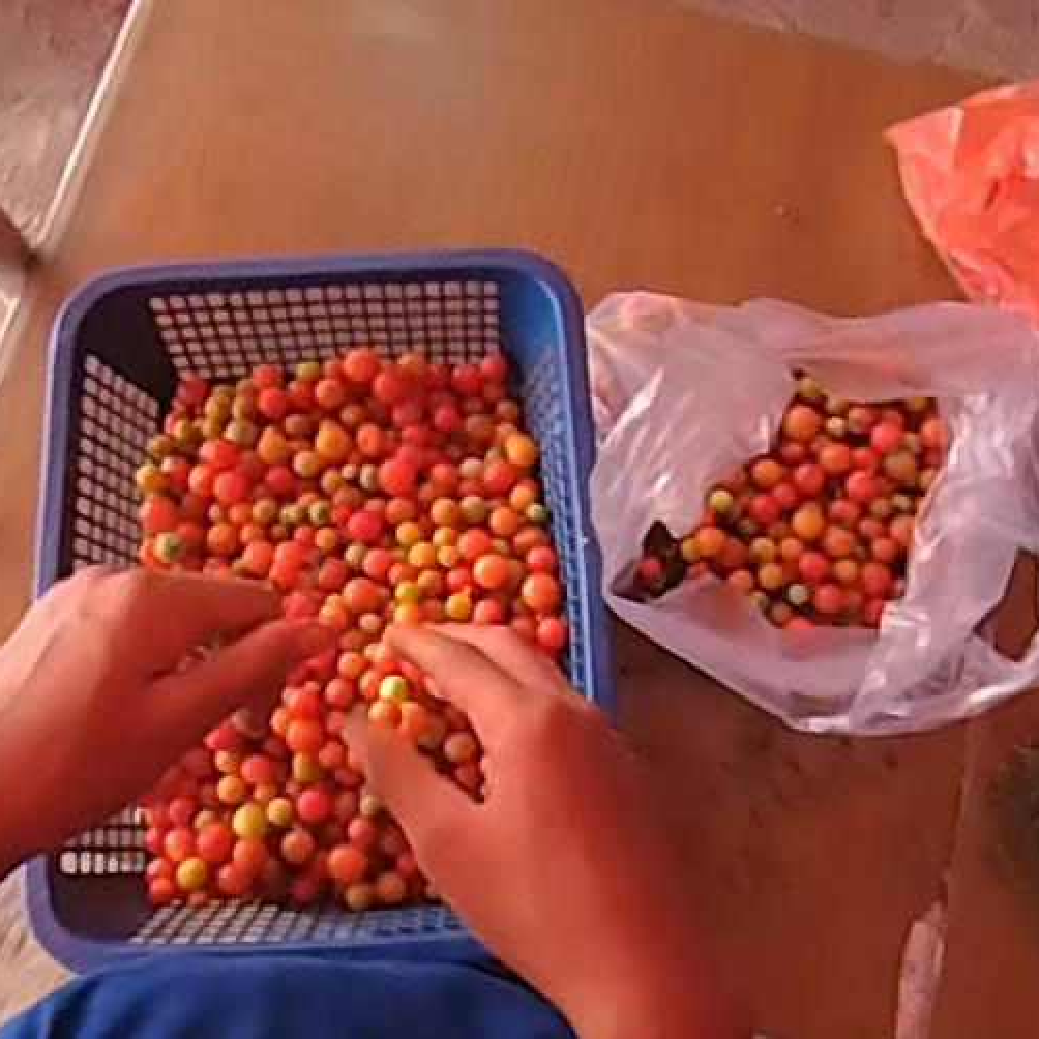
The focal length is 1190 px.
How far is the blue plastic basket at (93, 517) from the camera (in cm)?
62.3
